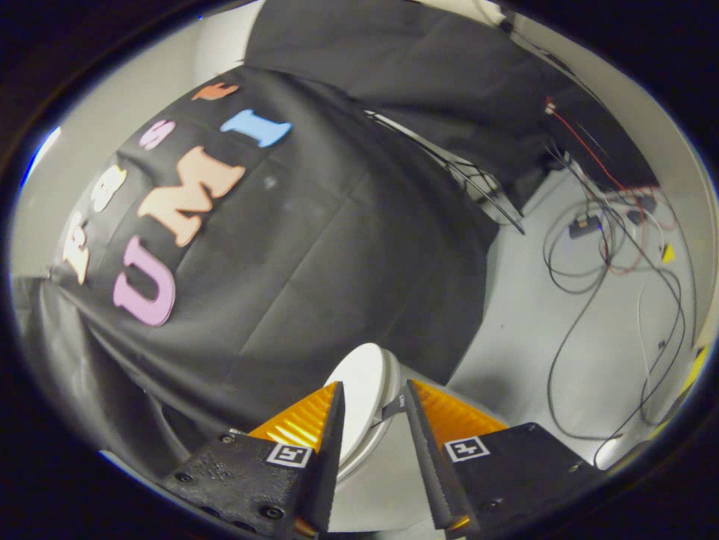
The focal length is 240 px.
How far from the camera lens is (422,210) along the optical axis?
0.713 metres

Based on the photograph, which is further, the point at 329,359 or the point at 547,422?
the point at 329,359

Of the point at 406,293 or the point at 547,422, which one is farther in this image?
the point at 406,293

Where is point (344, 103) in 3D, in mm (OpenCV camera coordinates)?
(-81, -785, 755)

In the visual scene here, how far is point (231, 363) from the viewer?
0.613m

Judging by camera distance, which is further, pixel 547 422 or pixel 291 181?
pixel 291 181

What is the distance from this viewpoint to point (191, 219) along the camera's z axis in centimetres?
65.5

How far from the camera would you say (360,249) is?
671 millimetres

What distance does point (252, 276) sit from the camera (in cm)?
65.1

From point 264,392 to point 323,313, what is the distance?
0.359 meters

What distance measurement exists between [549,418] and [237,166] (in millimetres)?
1120

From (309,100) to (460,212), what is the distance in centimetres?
79.6

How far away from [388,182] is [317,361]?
2.115 feet

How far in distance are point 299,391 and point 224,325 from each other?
31.9cm

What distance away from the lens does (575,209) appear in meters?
0.461

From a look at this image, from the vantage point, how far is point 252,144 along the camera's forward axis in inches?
27.60

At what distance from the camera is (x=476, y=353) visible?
55.8 cm

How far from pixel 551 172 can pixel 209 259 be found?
50.38 inches

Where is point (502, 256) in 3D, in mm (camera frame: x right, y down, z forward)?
(492, -58, 727)

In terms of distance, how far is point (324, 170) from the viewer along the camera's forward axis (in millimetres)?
692

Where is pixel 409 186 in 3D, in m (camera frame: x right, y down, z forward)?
(0.156, -0.309, 0.722)
